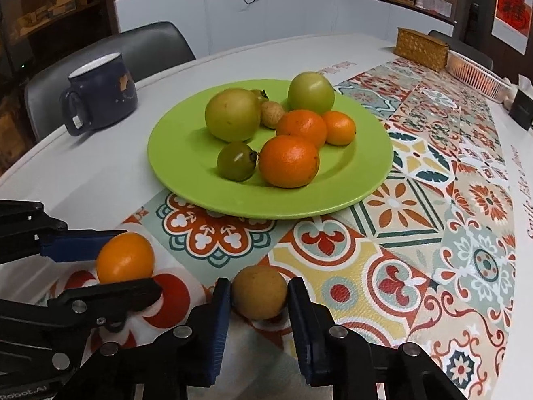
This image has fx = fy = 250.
Suppose the orange at <288, 160> and the dark blue mug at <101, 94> were aligned directly in front of the lens, one behind the other. Which would be hidden, the orange at <288, 160> or the dark blue mug?
the dark blue mug
If the image were rotated 180 degrees, which side would the dark blue mug be on, right or left?
right
Moving rightward in the image from the orange at <288, 160>, is the gripper heading away from or toward the dark blue mug?
away from
Going from the bottom of the image toward the top, which do you get to later: the dark blue mug or the orange at <288, 160>?
the dark blue mug
Which side of the green plate at <182, 150> would you tap to send it toward the middle of the picture, left or right?
left
With image rows numbered from the top starting at zero, is the row number of the dark blue mug larger than that of the orange at <288, 160>?
no
